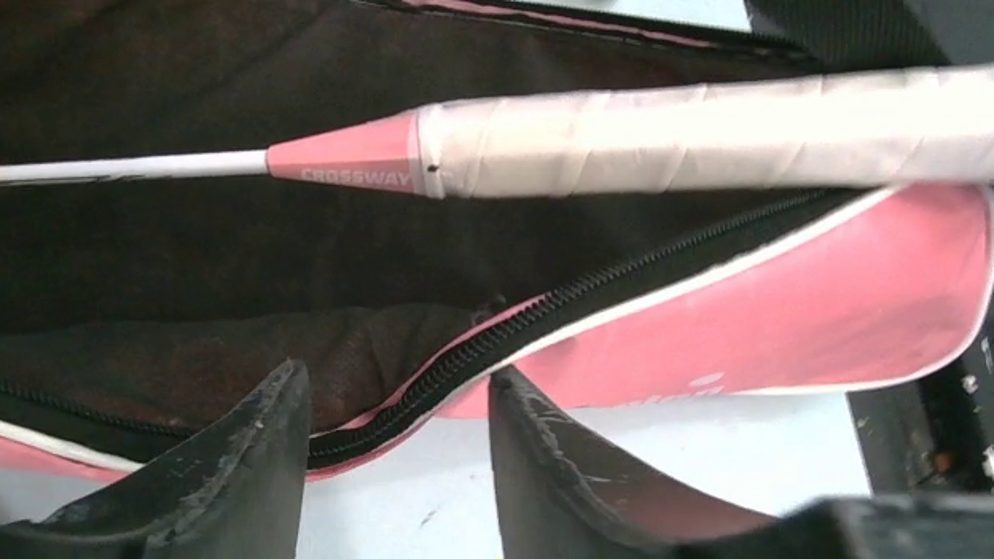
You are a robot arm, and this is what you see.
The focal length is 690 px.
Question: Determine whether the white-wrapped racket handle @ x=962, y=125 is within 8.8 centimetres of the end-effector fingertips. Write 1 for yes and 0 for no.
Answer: 0

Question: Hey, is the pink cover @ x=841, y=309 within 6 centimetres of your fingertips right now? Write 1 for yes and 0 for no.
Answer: 0

